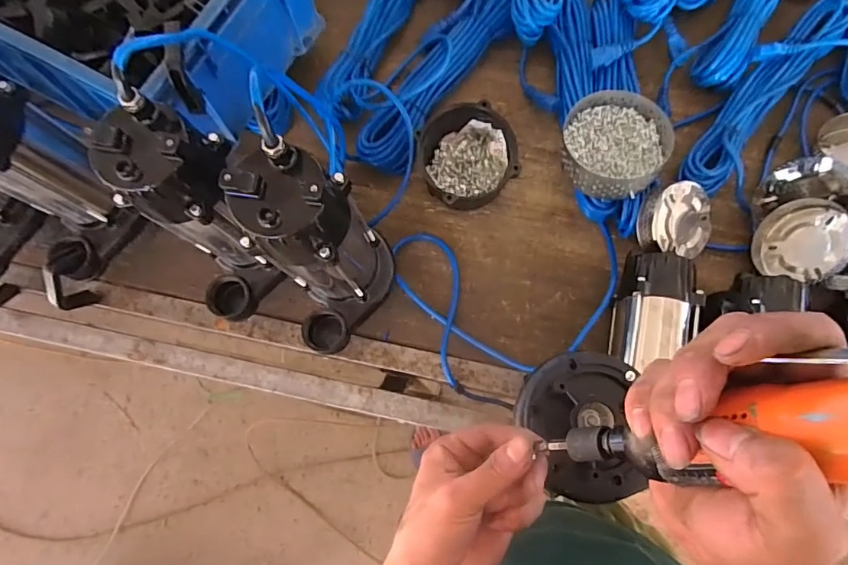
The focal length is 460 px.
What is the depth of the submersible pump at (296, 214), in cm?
48.6
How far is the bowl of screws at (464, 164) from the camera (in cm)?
62.7
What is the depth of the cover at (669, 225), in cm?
60.2
